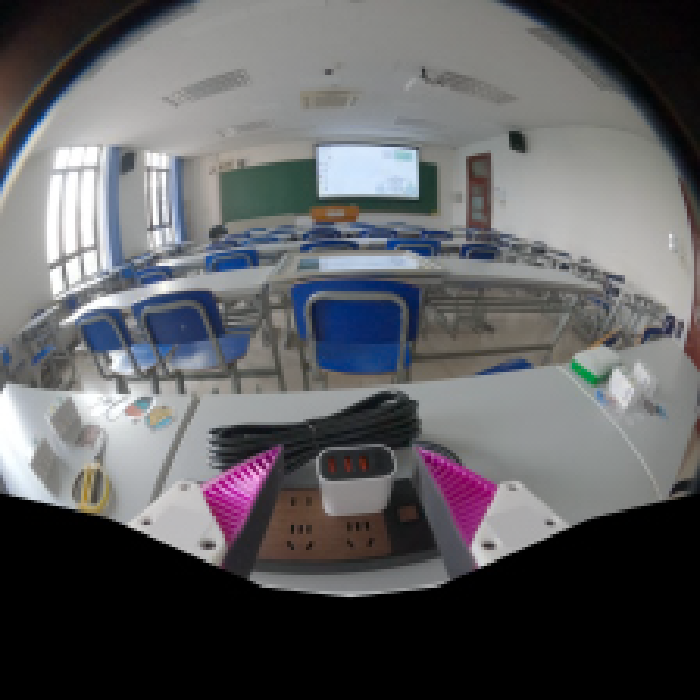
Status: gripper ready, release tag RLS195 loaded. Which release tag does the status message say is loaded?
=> RLS195
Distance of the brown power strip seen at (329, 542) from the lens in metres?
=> 0.15 meters
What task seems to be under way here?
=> Plugging in or unplugging a charger
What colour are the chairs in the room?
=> The chairs are blue with grey frames.
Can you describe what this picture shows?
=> A gripper with two jaws is positioned around a white charger on a power strip, with a coiled black cable behind it and a classroom full of desks and chairs beyond.
